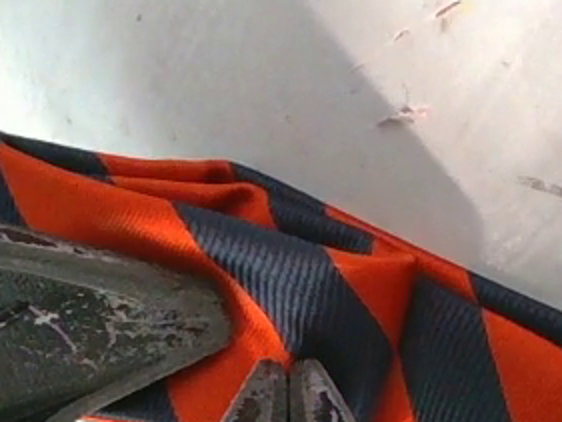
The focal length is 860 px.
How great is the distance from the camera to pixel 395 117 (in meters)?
0.156

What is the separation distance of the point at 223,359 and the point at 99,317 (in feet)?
0.079

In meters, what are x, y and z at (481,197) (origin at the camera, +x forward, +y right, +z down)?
(0.146, 0.034, -0.002)

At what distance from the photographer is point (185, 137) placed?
0.193m

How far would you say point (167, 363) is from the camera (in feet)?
0.487

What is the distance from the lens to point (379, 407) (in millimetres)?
149

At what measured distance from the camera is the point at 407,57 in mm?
153

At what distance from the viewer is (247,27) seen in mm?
177

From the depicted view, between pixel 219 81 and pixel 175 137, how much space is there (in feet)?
0.061

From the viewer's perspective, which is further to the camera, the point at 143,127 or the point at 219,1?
the point at 143,127

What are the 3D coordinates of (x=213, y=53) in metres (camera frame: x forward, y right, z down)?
(0.184, -0.014, -0.033)

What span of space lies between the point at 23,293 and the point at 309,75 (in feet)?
0.224

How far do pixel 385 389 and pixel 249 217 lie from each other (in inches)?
1.64

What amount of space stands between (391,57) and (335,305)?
46 millimetres

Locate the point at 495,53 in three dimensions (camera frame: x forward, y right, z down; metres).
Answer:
(0.142, 0.035, -0.025)

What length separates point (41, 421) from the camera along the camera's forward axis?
0.145 metres

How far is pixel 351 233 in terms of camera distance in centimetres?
15.9

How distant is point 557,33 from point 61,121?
0.436 ft

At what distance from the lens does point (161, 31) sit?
194 mm
